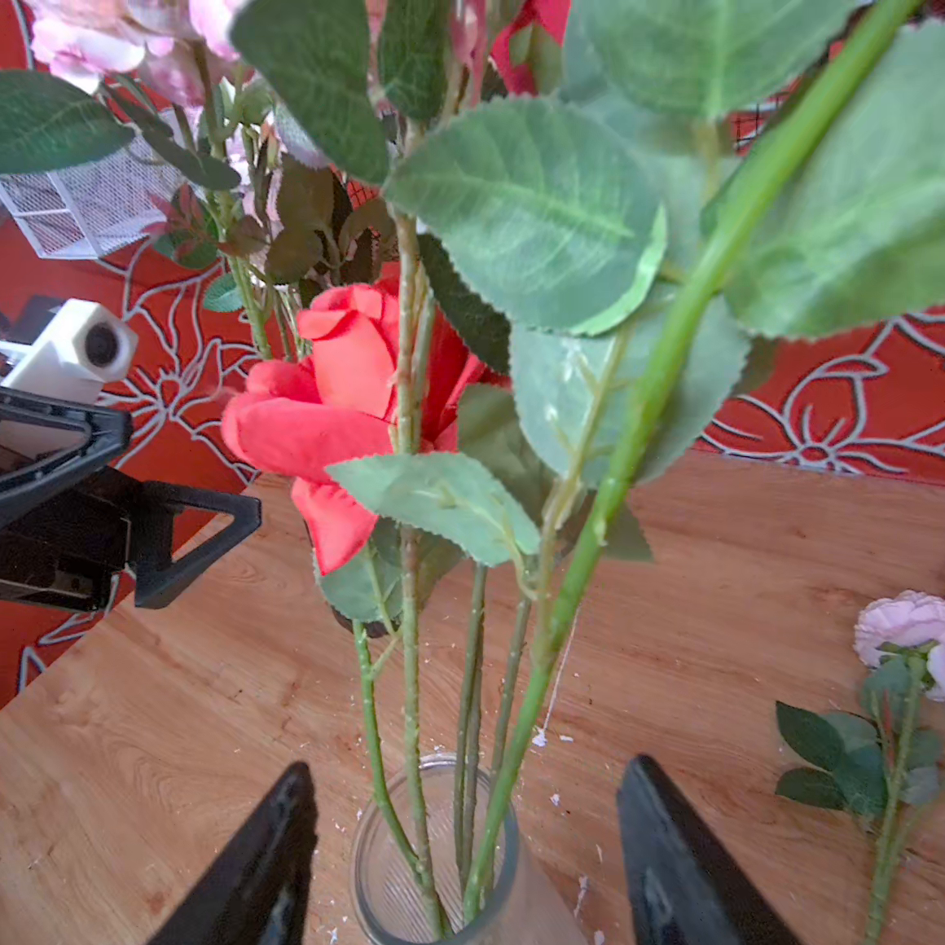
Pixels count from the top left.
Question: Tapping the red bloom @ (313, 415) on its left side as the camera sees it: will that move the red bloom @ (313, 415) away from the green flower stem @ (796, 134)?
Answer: no

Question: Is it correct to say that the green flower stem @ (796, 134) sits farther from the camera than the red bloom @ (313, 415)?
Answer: no

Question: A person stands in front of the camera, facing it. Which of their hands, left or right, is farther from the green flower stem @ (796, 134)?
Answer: right

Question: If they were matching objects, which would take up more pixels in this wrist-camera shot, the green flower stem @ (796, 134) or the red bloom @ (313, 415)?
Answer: the green flower stem

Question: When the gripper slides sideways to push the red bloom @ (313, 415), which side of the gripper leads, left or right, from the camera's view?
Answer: left

